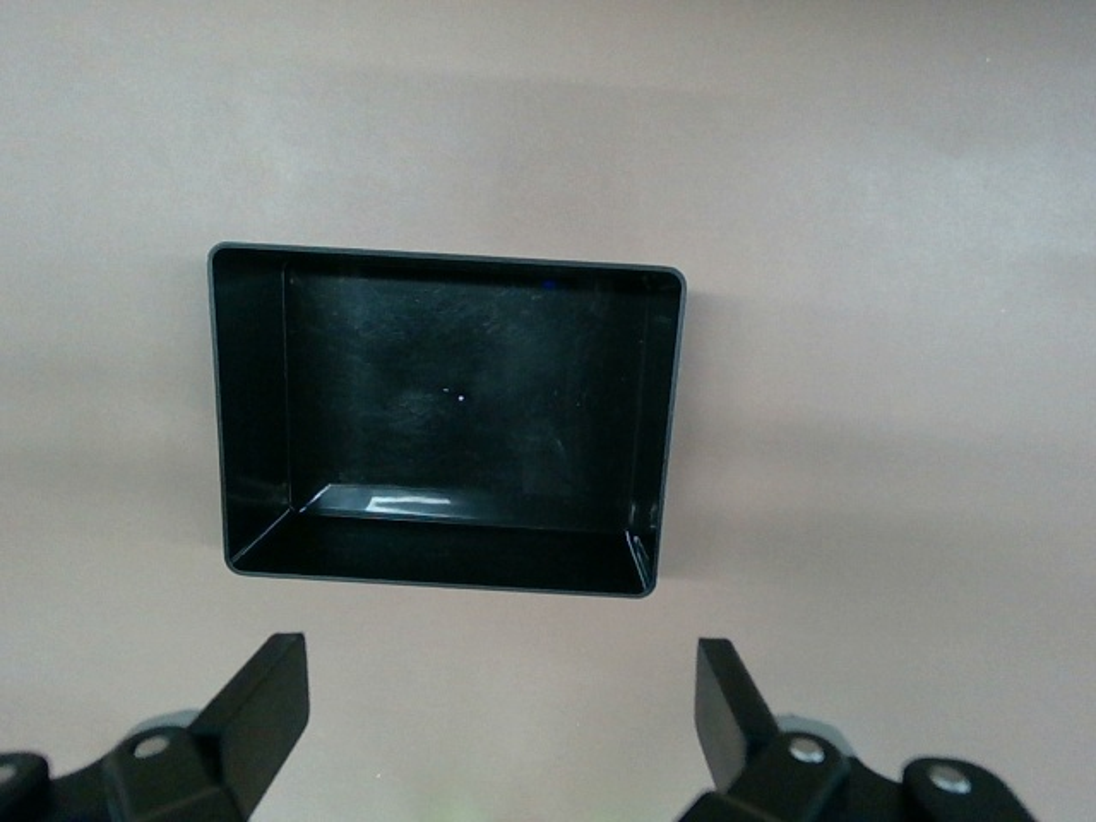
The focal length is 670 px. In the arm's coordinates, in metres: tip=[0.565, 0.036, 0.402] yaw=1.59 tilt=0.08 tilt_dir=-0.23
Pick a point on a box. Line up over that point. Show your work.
Box: pixel (442, 420)
Where the gripper would land: (543, 394)
Error right in the image ≈ -0.086 m
Error up in the image ≈ -0.022 m
Image right, in the arm's axes = (cos(yaw), sin(yaw)) = (cos(1.59), sin(1.59)) = (-0.019, 1.000)
Image up, in the arm's axes = (-sin(yaw), cos(yaw)) = (-1.000, -0.019)
Move = error right × image right + error up × image up = -0.086 × (-0.019, 1.000) + (-0.022) × (-1.000, -0.019) = (0.024, -0.086) m
Target = tip + move = (0.565, 0.036) + (0.024, -0.086) = (0.589, -0.050) m
Length of the move = √(0.024² + (-0.086)²) = 0.089 m
Lined up before the move (within 0.02 m)? 0.089 ≥ 0.02, so no
